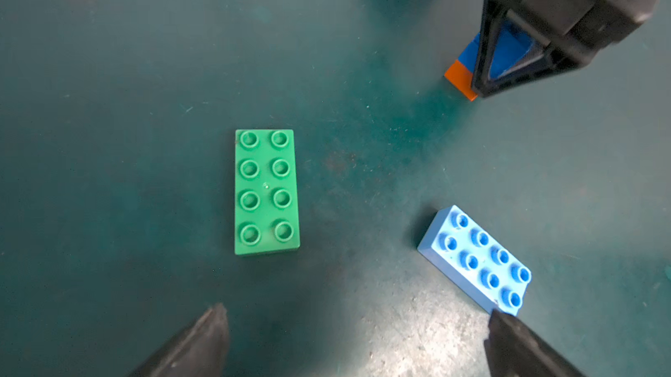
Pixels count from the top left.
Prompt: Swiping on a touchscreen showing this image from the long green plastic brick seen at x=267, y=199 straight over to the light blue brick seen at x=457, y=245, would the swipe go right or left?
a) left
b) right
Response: b

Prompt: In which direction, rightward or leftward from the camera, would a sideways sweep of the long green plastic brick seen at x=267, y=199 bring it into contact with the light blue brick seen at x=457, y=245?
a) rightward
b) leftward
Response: a

